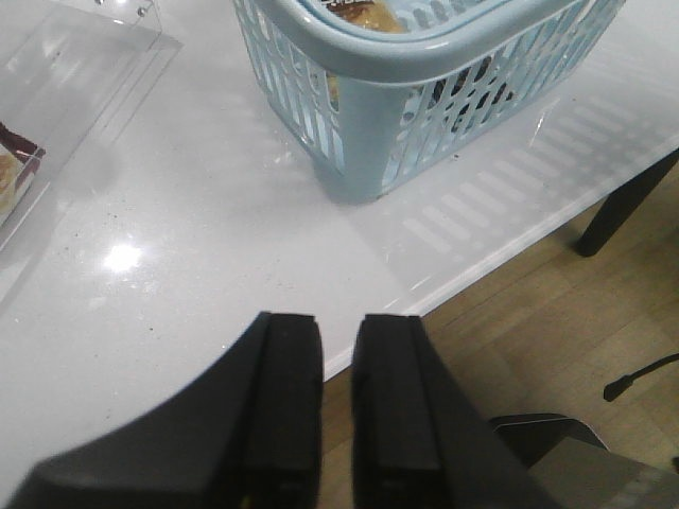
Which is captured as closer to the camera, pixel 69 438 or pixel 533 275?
pixel 69 438

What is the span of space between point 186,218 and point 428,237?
18.6 cm

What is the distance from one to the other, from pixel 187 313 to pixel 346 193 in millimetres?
150

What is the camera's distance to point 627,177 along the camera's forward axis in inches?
16.79

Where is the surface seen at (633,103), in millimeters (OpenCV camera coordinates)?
(259, -113, 463)

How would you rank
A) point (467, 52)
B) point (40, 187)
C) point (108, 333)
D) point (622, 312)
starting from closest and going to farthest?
1. point (467, 52)
2. point (108, 333)
3. point (40, 187)
4. point (622, 312)

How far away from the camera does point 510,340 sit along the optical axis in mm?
1171

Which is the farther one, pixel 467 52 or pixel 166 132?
pixel 166 132

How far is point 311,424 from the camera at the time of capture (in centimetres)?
7.9

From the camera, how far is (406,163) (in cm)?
38.2

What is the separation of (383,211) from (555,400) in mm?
903

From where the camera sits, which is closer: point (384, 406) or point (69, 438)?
point (384, 406)

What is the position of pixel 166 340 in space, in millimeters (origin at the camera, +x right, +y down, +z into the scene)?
(-119, 75, 357)

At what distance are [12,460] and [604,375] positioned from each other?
1141 mm

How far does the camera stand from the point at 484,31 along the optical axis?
0.24 meters

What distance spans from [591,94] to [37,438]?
1.646 ft

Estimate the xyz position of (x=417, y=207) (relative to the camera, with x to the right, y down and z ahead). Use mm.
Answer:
(61, -19, 409)

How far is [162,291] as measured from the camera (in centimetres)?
37.4

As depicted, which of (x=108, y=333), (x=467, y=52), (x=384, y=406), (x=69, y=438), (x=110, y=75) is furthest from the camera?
(x=110, y=75)

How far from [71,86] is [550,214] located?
41.9cm

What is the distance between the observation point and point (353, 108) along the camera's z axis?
30.0cm

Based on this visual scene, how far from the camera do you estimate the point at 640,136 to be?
446 millimetres

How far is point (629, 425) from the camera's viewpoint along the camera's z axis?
3.598 feet
